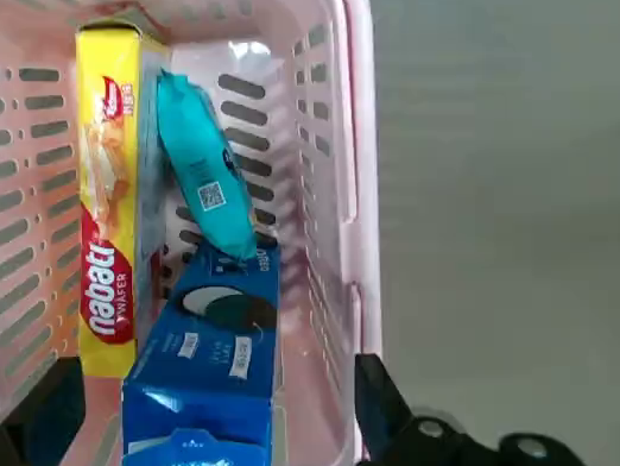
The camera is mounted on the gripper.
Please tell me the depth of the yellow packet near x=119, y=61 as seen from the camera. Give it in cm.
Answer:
It's 22.7 centimeters away.
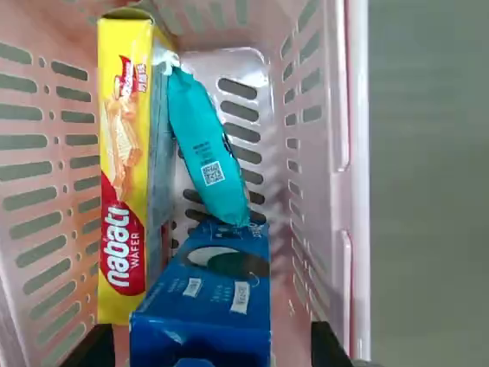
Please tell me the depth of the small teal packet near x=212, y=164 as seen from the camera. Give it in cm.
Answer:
It's 24.9 centimeters away.
